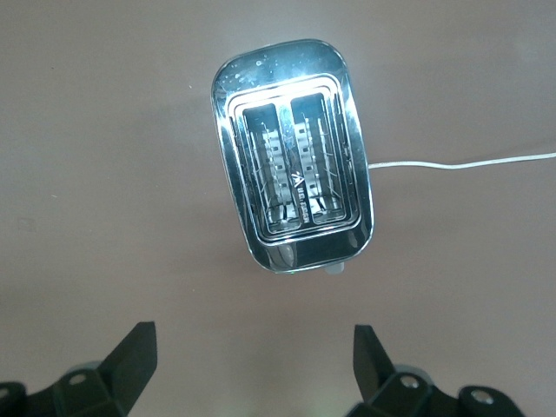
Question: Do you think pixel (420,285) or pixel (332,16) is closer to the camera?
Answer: pixel (332,16)

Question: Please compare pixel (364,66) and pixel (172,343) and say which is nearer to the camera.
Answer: pixel (364,66)

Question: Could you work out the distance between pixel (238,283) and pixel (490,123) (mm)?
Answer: 492

